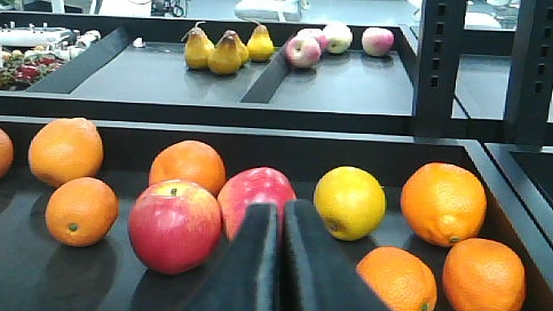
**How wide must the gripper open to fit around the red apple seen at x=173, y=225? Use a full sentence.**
To fit around the red apple seen at x=173, y=225, the fingers should spread 9.2 cm.

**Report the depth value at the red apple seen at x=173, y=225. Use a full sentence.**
Seen from the camera, the red apple seen at x=173, y=225 lies at a depth of 55.8 cm.

